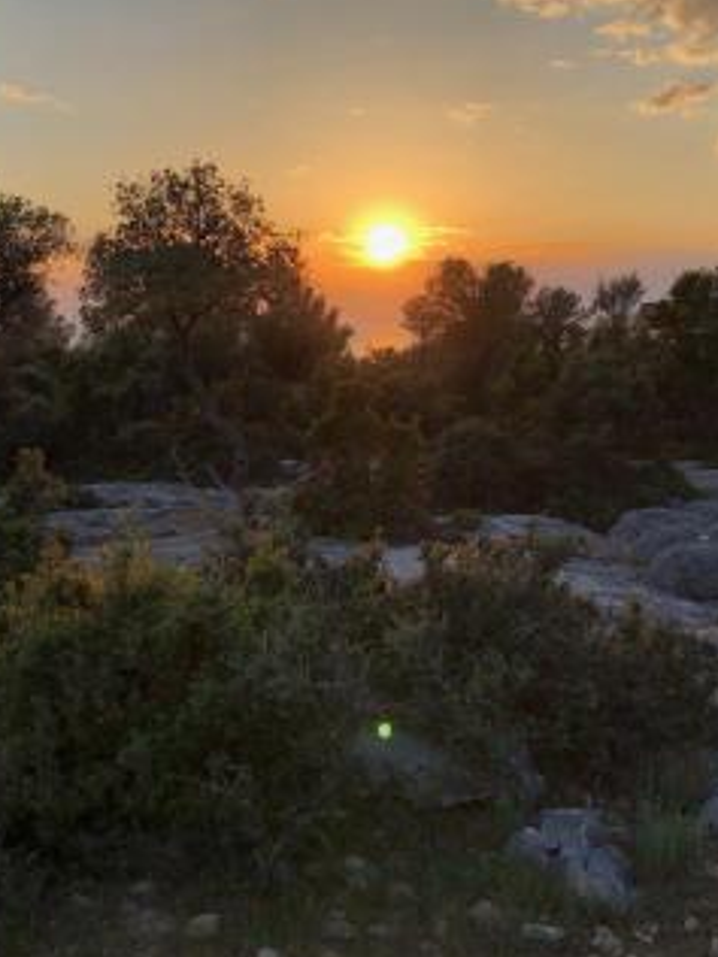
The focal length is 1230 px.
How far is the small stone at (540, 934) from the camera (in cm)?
592.0
